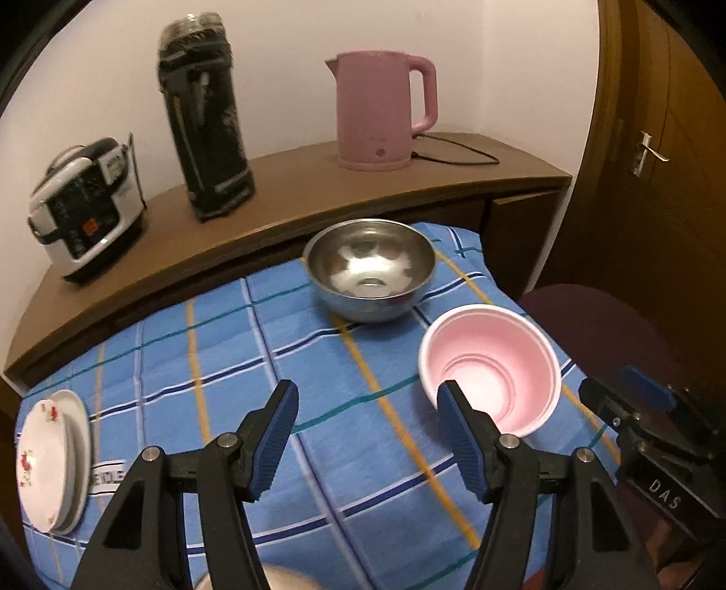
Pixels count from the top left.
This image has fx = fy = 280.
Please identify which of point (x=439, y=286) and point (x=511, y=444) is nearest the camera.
Point (x=511, y=444).

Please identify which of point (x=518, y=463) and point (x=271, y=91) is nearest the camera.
Point (x=518, y=463).

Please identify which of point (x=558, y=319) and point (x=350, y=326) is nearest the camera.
Point (x=350, y=326).

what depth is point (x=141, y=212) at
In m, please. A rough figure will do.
0.35 m.

